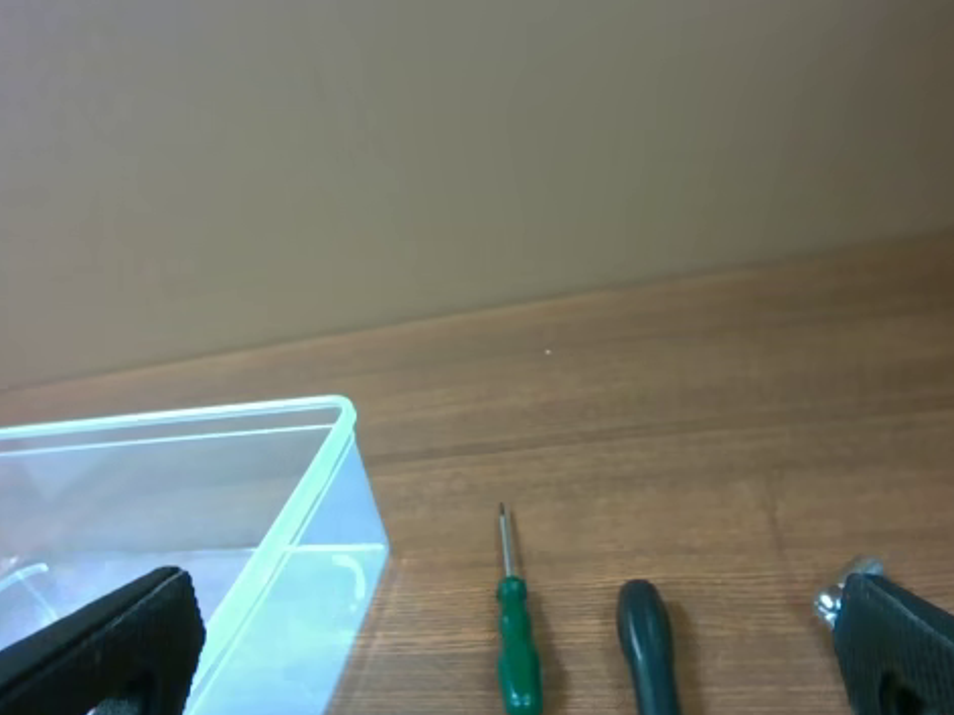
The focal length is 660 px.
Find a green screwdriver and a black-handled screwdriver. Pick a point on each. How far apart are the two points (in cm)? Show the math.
Green screwdriver: pixel (517, 639), depth ≈ 29.1 cm
Black-handled screwdriver: pixel (645, 649), depth ≈ 27.3 cm
Gap across the image ≈ 5.3 cm
Depth gap = 29.1 − 27.3 = 1.8 cm
Straight-line distance = √(gap across the image² + depth gap²) = √(5.3² + 1.8²) = 5.6 cm
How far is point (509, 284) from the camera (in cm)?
63.9
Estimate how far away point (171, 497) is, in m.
0.386
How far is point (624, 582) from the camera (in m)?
0.324
